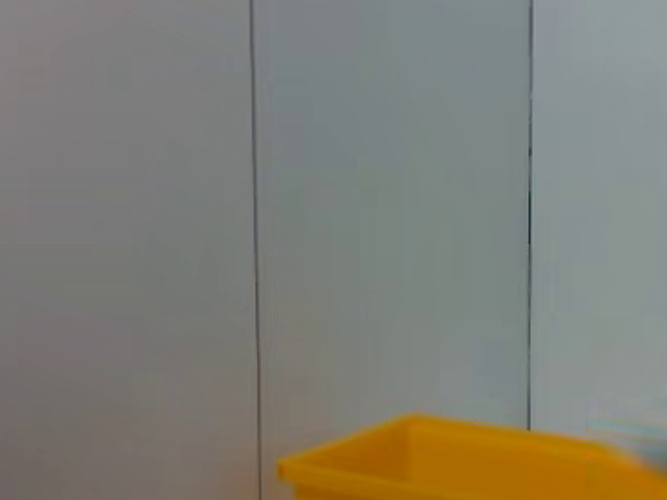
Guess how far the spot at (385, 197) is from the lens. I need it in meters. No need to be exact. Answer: 0.76
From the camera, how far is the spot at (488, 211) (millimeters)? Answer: 909
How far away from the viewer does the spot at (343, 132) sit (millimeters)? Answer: 709
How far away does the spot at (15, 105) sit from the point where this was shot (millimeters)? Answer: 480
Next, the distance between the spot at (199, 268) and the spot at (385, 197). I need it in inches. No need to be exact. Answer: 8
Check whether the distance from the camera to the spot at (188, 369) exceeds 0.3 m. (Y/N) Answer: Y.
